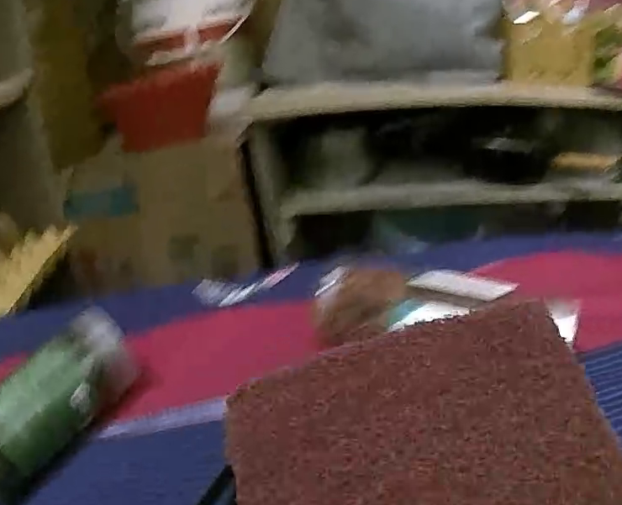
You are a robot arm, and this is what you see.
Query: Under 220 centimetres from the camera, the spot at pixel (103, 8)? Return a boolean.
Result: True
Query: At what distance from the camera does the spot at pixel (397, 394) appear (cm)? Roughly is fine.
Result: 11 centimetres
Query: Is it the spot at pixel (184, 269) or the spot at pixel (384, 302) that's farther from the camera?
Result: The spot at pixel (184, 269)
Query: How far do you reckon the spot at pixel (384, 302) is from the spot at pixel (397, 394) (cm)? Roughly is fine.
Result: 18 centimetres
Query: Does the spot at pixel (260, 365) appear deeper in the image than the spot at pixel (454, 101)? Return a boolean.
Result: False
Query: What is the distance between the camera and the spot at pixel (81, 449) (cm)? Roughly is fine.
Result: 29 centimetres
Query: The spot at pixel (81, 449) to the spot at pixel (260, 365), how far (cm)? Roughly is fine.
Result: 13 centimetres
